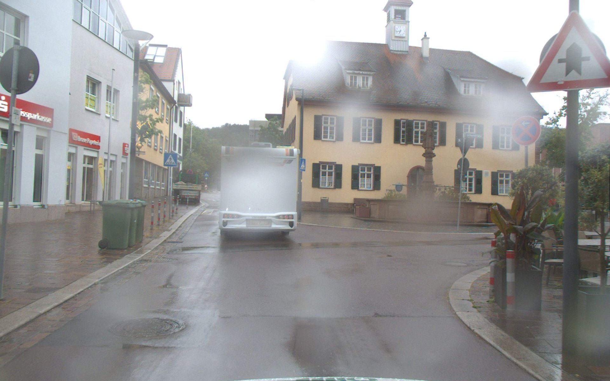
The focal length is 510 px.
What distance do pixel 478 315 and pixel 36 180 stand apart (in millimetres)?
16692

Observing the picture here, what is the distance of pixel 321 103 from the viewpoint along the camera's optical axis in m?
34.1

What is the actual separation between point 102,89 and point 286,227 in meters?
17.2

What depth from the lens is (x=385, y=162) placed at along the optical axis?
114 ft

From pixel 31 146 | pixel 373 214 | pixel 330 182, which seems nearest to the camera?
pixel 31 146

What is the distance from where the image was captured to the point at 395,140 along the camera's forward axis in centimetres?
3503

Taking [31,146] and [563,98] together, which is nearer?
[31,146]

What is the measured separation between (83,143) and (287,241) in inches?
594

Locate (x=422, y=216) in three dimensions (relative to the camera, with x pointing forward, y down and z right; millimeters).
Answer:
(22893, 1246, 4999)

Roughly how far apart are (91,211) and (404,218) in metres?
15.3

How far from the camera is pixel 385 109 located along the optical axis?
35000 mm

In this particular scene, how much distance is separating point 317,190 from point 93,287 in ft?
88.2

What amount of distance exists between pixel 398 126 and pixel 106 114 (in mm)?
18522

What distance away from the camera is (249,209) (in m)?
14.4

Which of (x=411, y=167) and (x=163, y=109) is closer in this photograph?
(x=411, y=167)

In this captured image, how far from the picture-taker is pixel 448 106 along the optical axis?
3516 cm

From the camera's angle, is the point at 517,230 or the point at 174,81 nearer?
the point at 517,230

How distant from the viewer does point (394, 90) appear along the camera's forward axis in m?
36.2

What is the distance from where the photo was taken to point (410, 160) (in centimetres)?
3515

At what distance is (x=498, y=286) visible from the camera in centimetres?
729

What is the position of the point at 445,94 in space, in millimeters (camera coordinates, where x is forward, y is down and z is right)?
(36564, -6315, 9672)

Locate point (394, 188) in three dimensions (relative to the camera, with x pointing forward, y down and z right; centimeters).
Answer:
(3488, 5, 572)

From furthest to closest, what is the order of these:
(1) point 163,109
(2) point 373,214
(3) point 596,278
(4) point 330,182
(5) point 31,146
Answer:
1. (1) point 163,109
2. (4) point 330,182
3. (2) point 373,214
4. (5) point 31,146
5. (3) point 596,278
